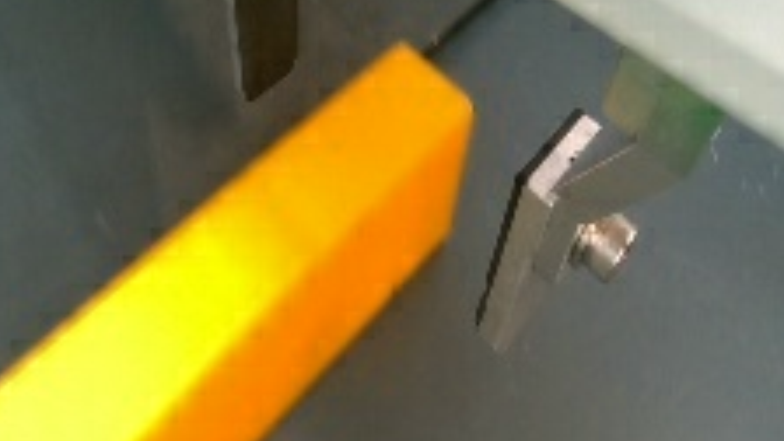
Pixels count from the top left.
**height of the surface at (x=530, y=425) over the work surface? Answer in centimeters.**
0.0

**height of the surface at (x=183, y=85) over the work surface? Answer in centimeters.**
3.7

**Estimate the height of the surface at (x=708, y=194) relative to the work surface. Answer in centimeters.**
0.0

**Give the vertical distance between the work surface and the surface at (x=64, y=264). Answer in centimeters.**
2.3

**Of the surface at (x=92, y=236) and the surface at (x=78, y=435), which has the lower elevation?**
surface at (x=92, y=236)

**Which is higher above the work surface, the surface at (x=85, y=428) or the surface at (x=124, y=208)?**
surface at (x=85, y=428)

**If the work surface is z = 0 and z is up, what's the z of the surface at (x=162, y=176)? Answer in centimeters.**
2.5

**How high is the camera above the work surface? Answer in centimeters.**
16.2

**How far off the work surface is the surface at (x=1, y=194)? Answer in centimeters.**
4.0

